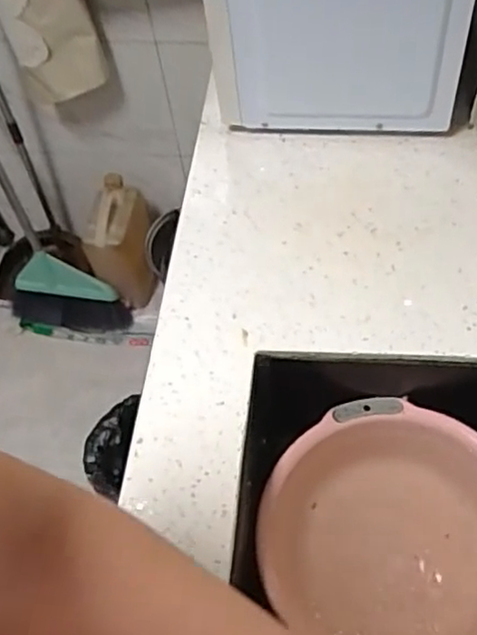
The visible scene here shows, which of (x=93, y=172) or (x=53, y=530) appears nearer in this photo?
(x=53, y=530)

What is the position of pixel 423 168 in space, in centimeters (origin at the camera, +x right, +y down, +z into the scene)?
(25.9, -20.7, 88.7)

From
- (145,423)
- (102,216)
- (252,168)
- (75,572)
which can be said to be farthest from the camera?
(102,216)

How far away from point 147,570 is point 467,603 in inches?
19.01

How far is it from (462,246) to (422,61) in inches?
9.81

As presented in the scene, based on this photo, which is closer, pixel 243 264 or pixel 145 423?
pixel 145 423

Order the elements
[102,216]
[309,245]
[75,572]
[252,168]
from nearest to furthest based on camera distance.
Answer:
1. [75,572]
2. [309,245]
3. [252,168]
4. [102,216]

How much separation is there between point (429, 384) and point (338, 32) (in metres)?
0.449

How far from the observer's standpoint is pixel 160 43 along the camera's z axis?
4.619ft

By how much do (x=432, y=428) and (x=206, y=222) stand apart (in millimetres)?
394

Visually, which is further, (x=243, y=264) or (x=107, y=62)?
(x=107, y=62)

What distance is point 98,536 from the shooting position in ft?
1.035

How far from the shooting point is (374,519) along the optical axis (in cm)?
78.4

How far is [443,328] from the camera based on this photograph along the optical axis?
0.730m

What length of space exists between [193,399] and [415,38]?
0.523 meters

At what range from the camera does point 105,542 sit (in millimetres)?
315

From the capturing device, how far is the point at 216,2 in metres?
0.823

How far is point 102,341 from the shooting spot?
1729 mm

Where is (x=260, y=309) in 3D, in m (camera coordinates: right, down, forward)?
(0.029, -0.009, 0.769)

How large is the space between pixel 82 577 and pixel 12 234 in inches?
67.71

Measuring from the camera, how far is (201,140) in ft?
3.177

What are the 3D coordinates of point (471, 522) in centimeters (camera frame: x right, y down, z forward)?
(27.6, 24.3, 73.1)

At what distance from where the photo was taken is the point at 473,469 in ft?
2.405
